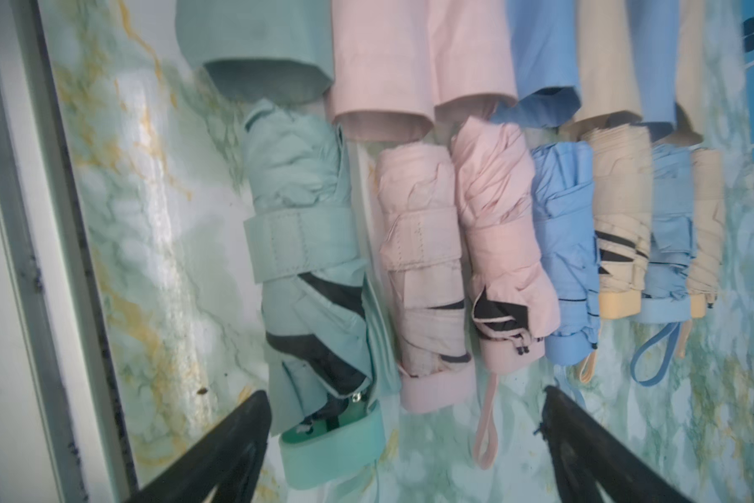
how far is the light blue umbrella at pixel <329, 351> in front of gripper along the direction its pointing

1.5 in ahead.

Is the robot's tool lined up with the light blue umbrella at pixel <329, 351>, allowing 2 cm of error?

no

